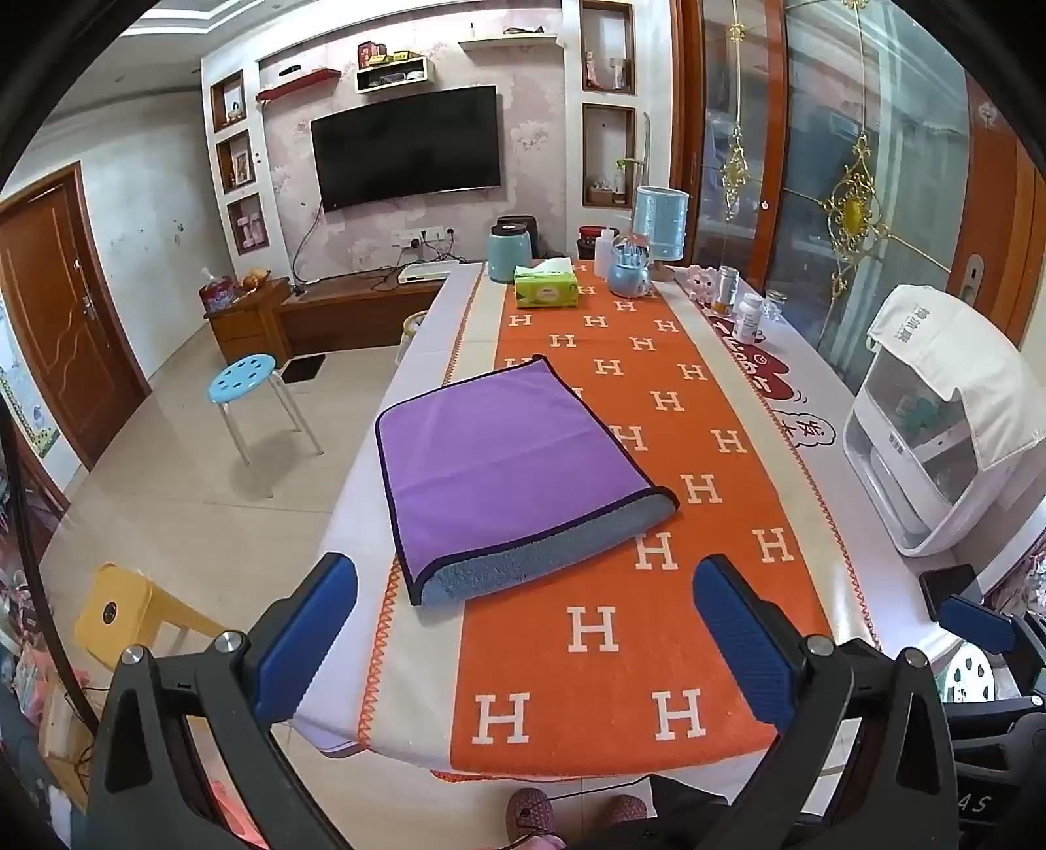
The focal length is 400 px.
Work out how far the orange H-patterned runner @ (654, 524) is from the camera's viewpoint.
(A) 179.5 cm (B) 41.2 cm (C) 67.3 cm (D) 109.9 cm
(B)
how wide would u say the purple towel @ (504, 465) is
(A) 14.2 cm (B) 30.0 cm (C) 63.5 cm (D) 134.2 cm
(B)
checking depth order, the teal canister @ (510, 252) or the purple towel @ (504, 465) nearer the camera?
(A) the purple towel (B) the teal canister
(A)
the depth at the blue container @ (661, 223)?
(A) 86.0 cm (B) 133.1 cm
(A)
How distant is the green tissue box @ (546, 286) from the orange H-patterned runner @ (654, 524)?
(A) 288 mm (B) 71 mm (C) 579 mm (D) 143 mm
(C)
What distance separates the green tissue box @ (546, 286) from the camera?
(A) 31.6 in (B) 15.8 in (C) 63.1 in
(A)
